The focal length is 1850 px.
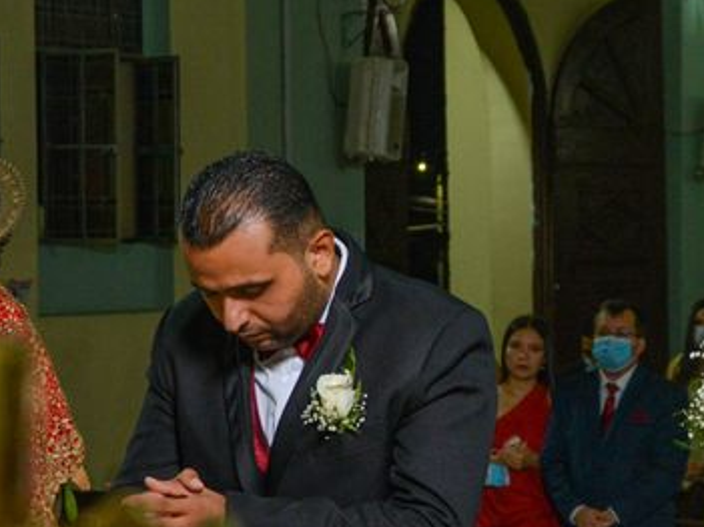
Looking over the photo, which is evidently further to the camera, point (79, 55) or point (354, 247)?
point (79, 55)

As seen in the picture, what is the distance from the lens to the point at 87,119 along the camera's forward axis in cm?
1021

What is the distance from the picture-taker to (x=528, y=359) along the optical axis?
868 cm

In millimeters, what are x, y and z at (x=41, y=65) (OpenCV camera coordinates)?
(-1673, -1071, 10059)

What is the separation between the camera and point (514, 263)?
14716mm

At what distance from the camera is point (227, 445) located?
340 centimetres

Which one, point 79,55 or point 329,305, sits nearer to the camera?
point 329,305

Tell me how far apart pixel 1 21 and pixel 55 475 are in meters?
4.46

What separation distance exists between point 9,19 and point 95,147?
864 mm

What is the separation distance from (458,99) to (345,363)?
11920 mm

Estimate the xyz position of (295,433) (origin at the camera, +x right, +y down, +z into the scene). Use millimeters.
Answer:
(-100, 304, 3313)

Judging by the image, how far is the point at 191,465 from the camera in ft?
11.4

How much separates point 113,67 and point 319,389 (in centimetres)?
720

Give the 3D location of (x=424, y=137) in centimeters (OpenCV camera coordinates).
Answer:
(59, -103, 1499)

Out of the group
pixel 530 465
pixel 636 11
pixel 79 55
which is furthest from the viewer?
pixel 636 11

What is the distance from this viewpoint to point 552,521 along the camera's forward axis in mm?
8298

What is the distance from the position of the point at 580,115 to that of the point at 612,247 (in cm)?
111

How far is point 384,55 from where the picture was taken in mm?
12054

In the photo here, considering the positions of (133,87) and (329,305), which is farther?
(133,87)

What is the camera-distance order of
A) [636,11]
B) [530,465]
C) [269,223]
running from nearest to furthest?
[269,223], [530,465], [636,11]

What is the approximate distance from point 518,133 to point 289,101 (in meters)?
3.73

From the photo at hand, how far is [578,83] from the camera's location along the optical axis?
47.2ft

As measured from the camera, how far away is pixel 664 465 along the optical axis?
783cm
